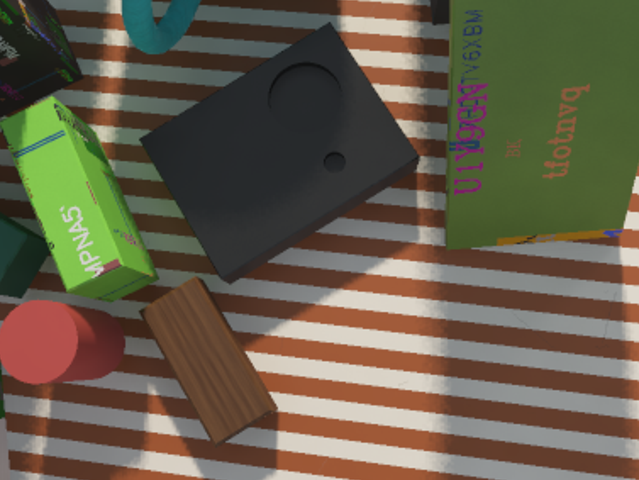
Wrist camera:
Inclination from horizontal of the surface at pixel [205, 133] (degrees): 0°
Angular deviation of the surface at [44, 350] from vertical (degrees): 90°
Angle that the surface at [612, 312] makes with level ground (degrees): 0°
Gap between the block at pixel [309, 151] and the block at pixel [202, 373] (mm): 8 millimetres
